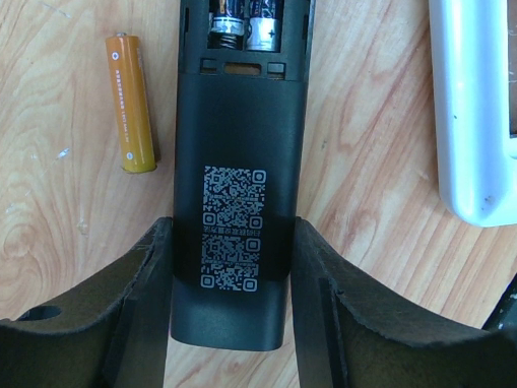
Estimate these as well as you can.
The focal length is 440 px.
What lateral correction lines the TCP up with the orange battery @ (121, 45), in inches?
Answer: Estimate: 1.3 inches to the left.
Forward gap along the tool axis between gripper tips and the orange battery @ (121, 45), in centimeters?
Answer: 3.4 centimeters from the fingertips.
